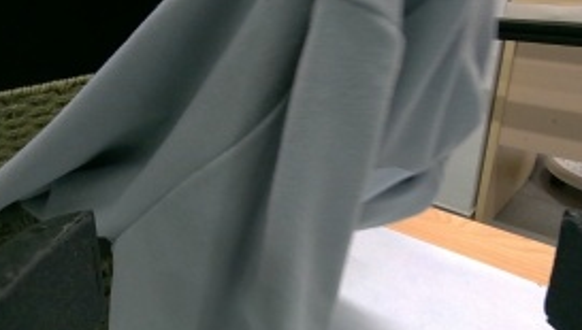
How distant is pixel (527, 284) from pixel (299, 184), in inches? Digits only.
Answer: 11.3
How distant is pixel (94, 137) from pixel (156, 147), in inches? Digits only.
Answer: 0.9
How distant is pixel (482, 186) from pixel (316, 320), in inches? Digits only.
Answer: 55.8
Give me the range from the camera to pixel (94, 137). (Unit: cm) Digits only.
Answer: 17.8
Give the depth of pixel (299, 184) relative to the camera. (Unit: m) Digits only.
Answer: 0.139
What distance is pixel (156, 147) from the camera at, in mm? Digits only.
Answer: 181
